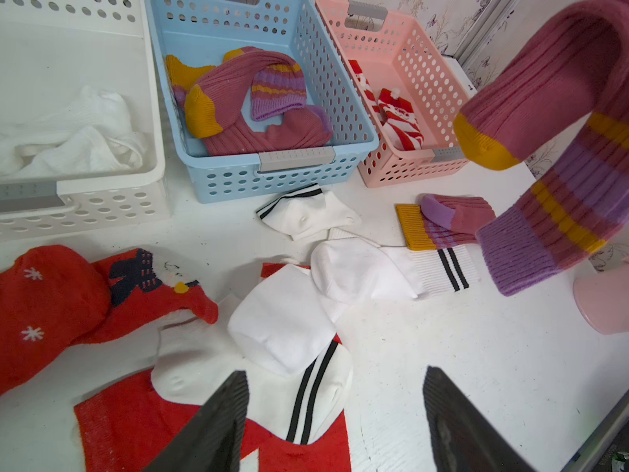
The up/down offset of the red Santa sock near (409, 140) from the tool axis, in the gripper's frame, is 26 mm up.
The approach-axis offset between the TCP and the white sock near (281, 328) is 114 mm.
Compared with the jaws, the white sock near (281, 328) is off to the left.
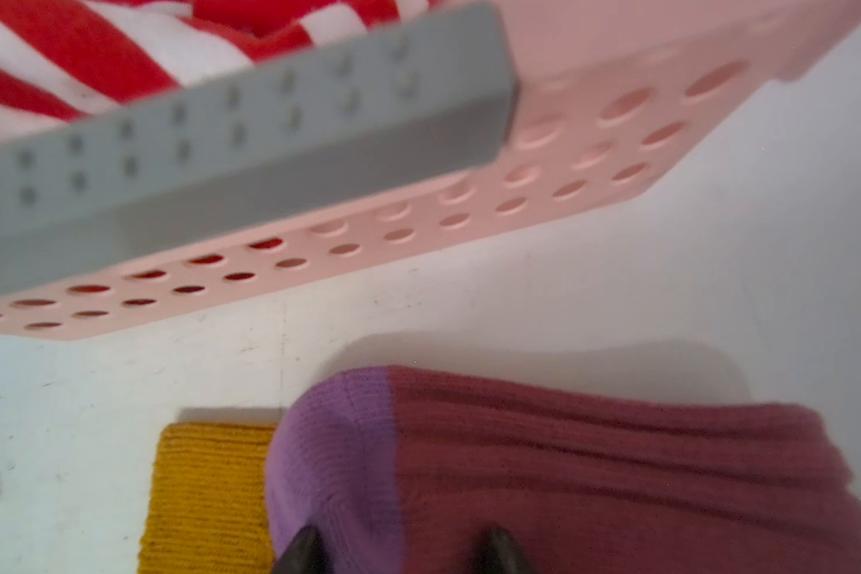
The up/down offset of the pink basket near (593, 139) from the tool axis, in the gripper's frame, is 84 mm up.
The approach-axis offset between the TCP and the pink basket is 20 mm.
Compared with the jaws, the pink basket is off to the right.
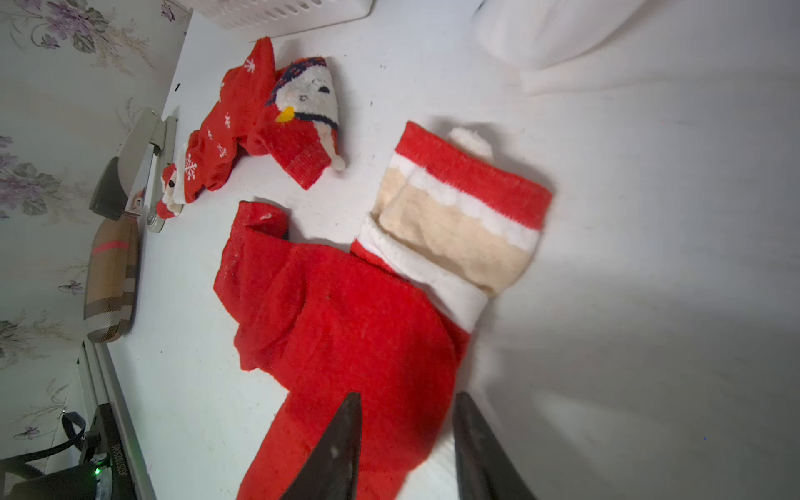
The up/down offset of the white basket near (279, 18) from the tool axis, in the gripper's frame, is 140 mm up.
The approach-axis offset between the TCP and the white basket is 204 mm.
Compared with the jaws, the white basket is off to the left.
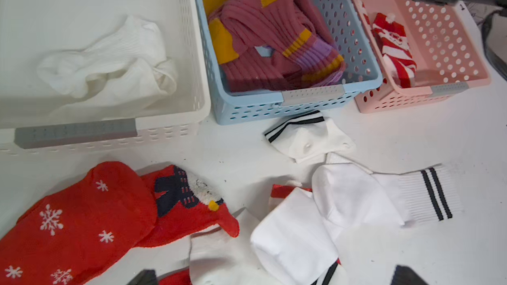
The approach-axis offset between the TCP and the white sock near (307, 136) is 236 mm.
Compared with the jaws, the white sock near (307, 136) is off to the right.
